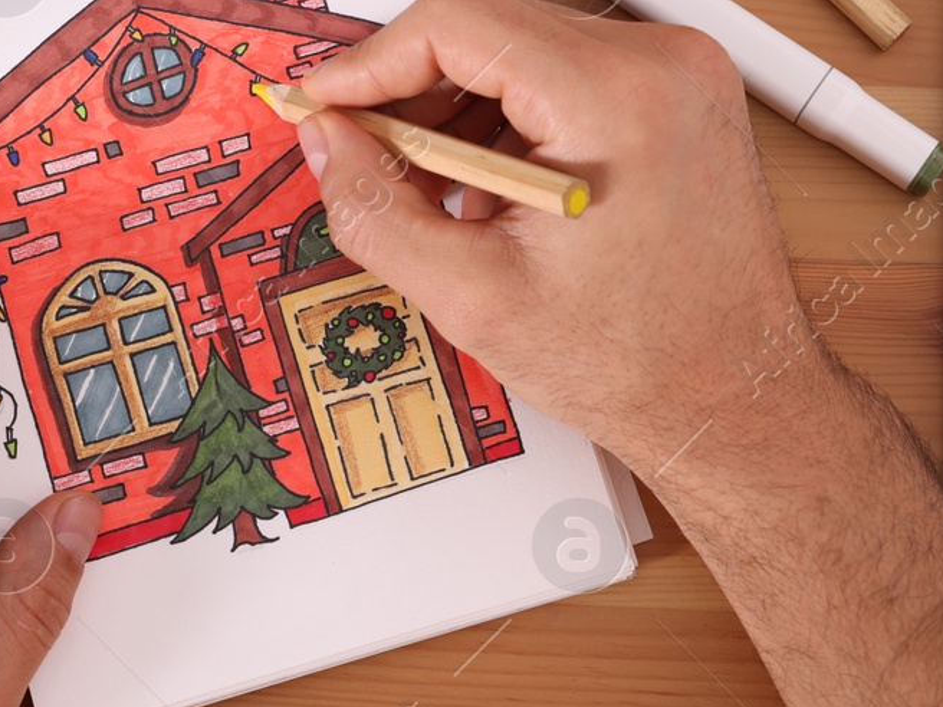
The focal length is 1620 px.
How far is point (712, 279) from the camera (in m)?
0.353
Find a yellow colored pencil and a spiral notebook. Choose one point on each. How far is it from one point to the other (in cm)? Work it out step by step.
Yellow colored pencil: pixel (446, 153), depth: about 33.5 cm
Spiral notebook: pixel (193, 216), depth: about 37.9 cm
Offset in the image plane: about 5.6 cm
Depth offset = 37.9 - 33.5 = 4.4 cm
Distance = sqrt(offset in the image plane^2 + depth offset^2) = sqrt(5.6^2 + 4.4^2) = 7.1 cm
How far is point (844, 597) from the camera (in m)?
0.353
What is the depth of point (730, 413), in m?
0.356
